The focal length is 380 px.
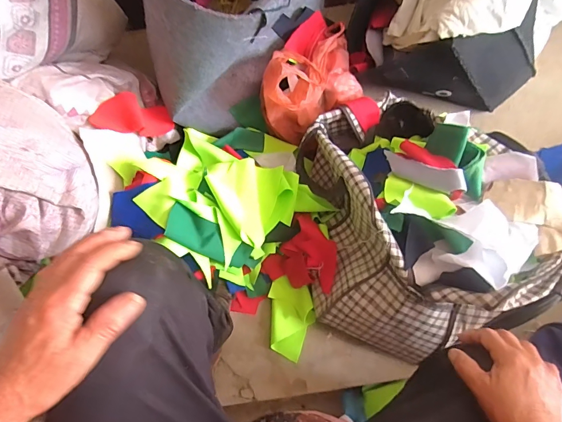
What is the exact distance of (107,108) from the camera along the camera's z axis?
70.7 centimetres

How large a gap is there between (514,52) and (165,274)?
0.758 metres

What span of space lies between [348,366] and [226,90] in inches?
23.04

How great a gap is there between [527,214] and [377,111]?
1.035 feet

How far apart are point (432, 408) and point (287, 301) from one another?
359mm

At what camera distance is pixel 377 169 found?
0.705m

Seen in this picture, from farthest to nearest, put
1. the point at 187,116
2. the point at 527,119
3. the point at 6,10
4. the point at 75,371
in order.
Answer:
the point at 527,119, the point at 187,116, the point at 6,10, the point at 75,371

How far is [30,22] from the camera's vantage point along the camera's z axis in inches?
23.93

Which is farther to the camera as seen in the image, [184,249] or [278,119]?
[278,119]

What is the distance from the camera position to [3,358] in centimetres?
25.9

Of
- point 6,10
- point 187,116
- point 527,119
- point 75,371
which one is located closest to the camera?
point 75,371

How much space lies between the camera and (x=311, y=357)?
694mm

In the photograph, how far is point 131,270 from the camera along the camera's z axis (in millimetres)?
321

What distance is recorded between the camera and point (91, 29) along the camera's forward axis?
2.254 feet

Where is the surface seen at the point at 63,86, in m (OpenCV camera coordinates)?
(-0.379, -0.216, 0.655)

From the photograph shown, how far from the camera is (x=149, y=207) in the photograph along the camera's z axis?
63.5 centimetres

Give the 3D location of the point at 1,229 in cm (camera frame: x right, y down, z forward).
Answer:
(-39.8, 2.6, 53.6)

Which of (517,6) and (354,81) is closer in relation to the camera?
(517,6)

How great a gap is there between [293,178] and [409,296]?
0.288 meters

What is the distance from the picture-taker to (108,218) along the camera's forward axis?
2.156 feet

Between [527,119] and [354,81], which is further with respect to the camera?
[527,119]

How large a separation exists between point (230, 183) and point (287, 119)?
0.192 meters

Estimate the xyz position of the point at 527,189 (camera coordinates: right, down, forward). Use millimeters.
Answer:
(385, -34, 587)
